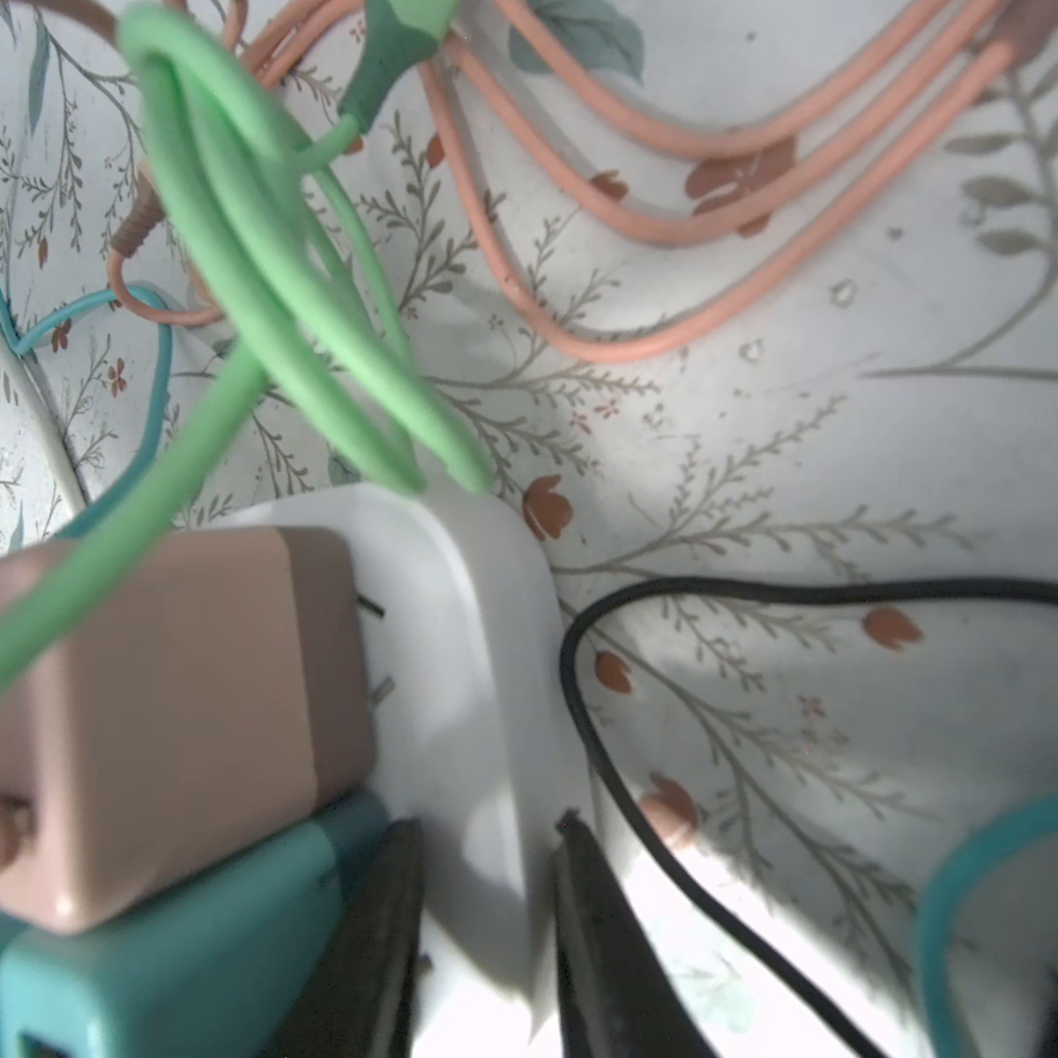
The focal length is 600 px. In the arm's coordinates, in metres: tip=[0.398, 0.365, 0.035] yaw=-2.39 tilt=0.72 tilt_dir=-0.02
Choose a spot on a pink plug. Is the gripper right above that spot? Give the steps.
Pink plug: at (171, 725)
Where the gripper would land: (485, 854)
Error right in the image ≈ -0.022 m
Error up in the image ≈ 0.026 m
Image right, in the arm's axes = (cos(yaw), sin(yaw)) = (cos(-2.39), sin(-2.39)) = (-0.731, -0.683)
Image up, in the arm's axes = (-sin(yaw), cos(yaw)) = (0.683, -0.731)
Move = error right * image right + error up * image up = -0.022 * (-0.731, -0.683) + 0.026 * (0.683, -0.731) = (0.034, -0.004) m
Target = tip + move = (0.398, 0.365) + (0.034, -0.004) = (0.432, 0.361) m
Length of the move = sqrt(0.034^2 + (-0.004)^2) = 0.034 m
Lined up (within 0.02 m)? 0.034 >= 0.02, so no
